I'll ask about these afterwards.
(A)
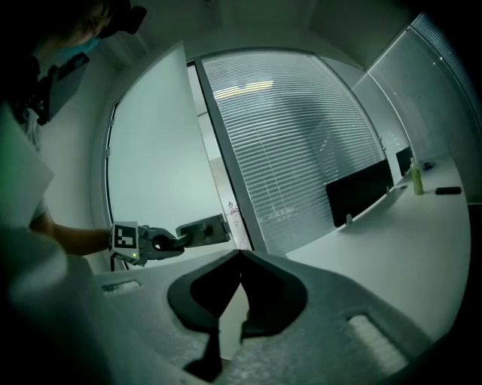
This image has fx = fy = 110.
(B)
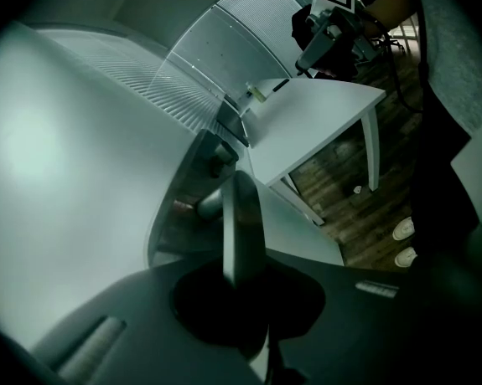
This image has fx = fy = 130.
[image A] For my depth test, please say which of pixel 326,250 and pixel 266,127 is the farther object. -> pixel 266,127
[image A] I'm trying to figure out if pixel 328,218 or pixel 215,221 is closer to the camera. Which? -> pixel 215,221
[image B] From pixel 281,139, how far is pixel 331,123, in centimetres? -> about 21 cm
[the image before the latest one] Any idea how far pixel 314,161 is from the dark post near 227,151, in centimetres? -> about 46 cm
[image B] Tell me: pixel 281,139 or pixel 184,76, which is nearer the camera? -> pixel 281,139
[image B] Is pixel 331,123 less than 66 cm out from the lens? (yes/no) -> yes
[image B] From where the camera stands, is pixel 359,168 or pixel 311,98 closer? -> pixel 311,98
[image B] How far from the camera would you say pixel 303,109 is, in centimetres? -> about 46 cm
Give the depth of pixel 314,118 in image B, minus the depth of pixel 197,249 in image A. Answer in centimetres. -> -10 cm
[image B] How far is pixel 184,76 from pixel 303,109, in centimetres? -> about 104 cm
